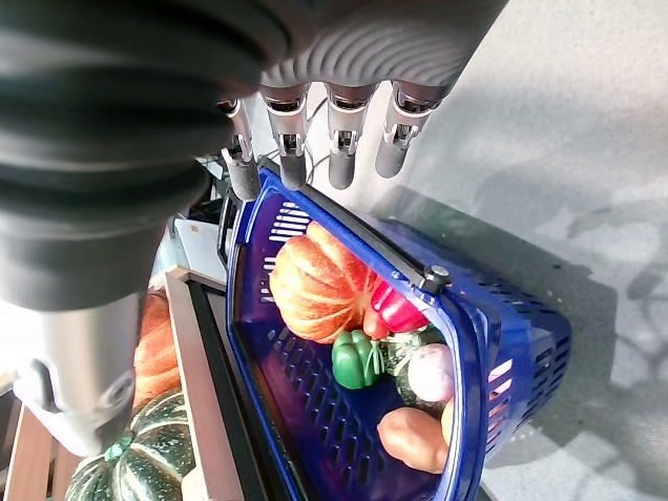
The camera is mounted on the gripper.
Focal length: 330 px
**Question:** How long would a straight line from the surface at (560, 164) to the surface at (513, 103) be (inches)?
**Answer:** 5.5

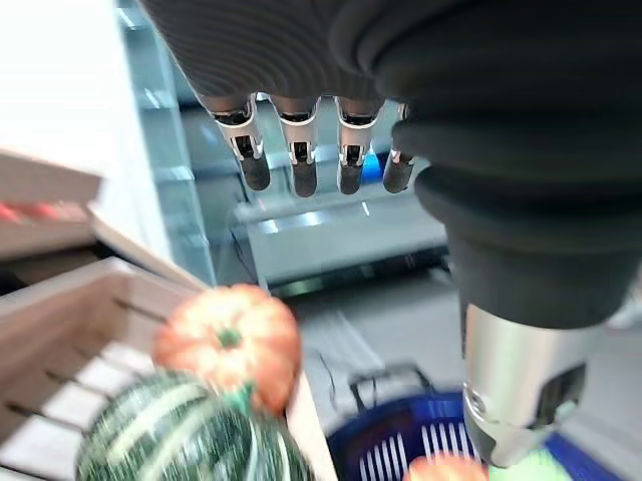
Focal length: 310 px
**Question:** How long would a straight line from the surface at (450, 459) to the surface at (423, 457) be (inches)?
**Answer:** 2.8

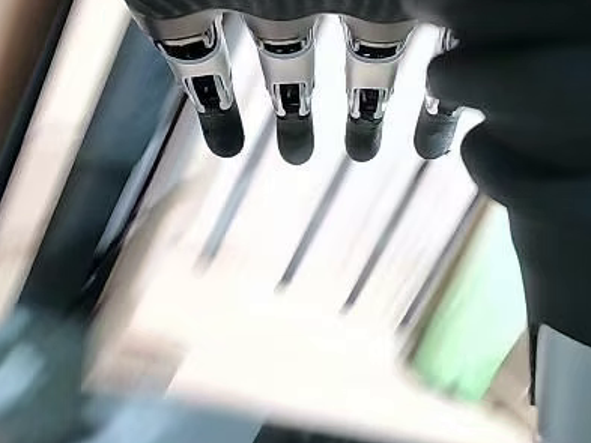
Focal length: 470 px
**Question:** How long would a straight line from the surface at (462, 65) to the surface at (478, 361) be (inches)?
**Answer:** 17.3

